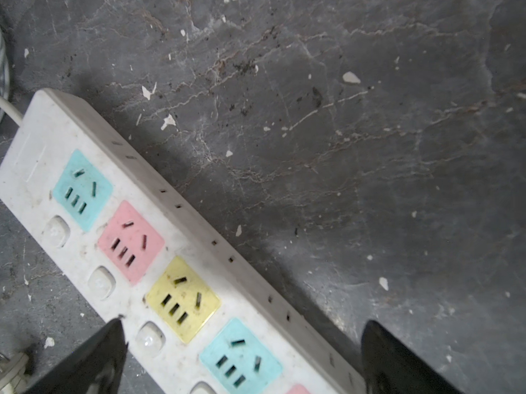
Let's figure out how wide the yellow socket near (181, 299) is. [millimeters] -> 33
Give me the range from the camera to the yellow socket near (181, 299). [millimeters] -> 128
